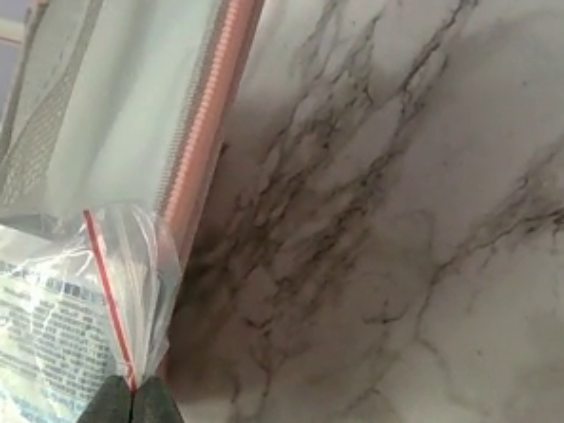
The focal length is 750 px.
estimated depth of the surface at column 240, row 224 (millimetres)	530
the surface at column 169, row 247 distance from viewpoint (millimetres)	161
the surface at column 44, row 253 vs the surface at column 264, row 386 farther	surface at column 264, row 386
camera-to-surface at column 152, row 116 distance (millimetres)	202
